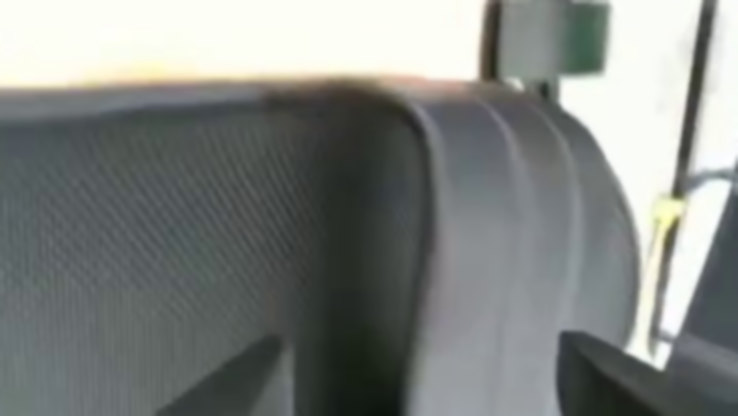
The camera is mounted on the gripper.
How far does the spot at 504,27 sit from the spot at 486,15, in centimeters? About 0.7 centimeters, straight-line.
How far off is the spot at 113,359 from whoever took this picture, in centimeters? I'd say 14.0 centimeters.
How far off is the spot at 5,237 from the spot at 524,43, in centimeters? Somewhere around 15.0 centimeters.
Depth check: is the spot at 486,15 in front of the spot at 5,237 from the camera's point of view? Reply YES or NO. NO
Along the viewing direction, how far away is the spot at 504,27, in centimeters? Close to 19.8 centimeters.
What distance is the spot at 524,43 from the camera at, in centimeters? Close to 20.2 centimeters.
